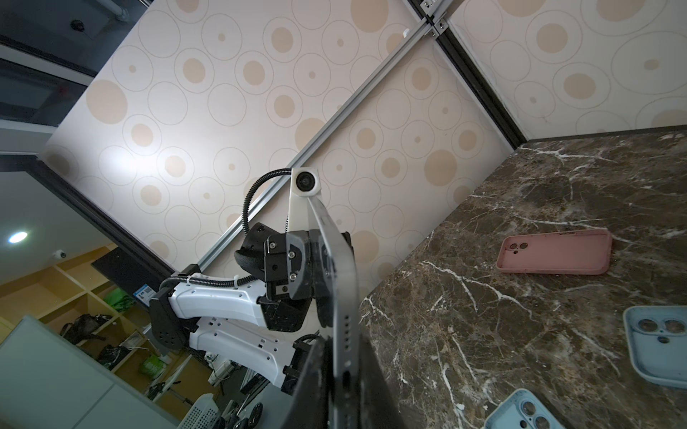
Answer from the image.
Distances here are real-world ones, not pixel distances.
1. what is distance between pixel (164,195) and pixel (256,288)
Around 51.6cm, point to point.
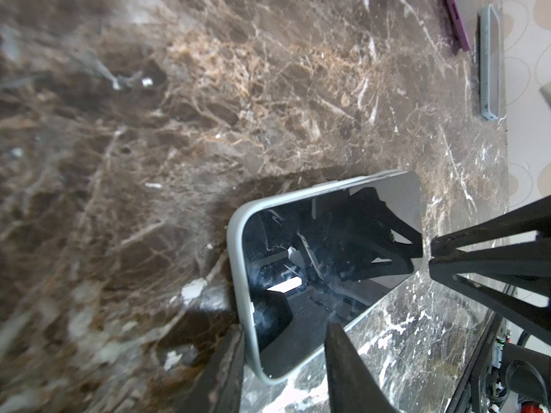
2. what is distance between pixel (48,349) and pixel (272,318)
Around 6.8cm, point to point.
